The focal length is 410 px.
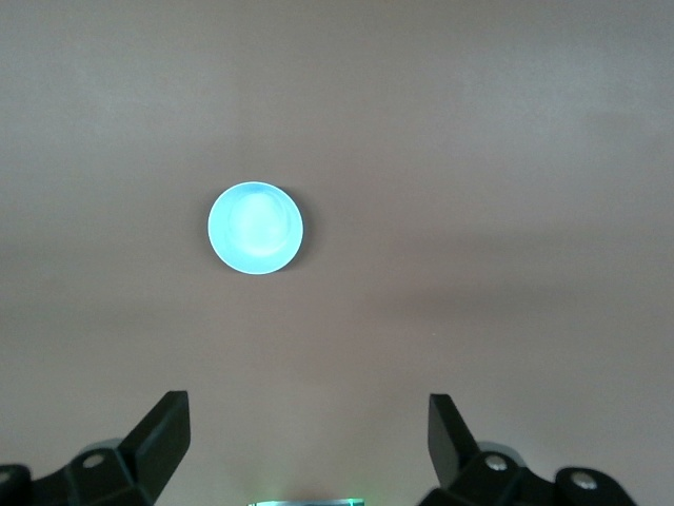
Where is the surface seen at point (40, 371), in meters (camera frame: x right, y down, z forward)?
(-0.439, 0.171, 0.592)

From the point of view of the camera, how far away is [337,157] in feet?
1.797

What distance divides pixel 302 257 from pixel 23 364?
43.7 cm

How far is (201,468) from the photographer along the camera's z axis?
644mm

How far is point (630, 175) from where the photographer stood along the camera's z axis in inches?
22.65

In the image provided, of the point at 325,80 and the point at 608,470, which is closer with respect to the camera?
the point at 325,80

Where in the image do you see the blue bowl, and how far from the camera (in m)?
(256, 228), 0.559 m

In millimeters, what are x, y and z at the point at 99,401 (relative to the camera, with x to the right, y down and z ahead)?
(-362, 220, 608)

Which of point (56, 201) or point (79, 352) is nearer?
point (56, 201)

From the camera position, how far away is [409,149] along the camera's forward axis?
0.550 m

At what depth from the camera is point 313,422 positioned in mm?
636

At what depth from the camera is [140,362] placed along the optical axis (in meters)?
0.598

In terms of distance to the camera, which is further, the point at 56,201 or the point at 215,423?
the point at 215,423

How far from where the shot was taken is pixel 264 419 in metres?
0.630

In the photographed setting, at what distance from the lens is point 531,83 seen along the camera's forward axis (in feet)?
1.770

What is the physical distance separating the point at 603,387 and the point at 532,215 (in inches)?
12.43

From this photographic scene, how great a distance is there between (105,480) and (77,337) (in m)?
0.586

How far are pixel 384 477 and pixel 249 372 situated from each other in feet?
0.944
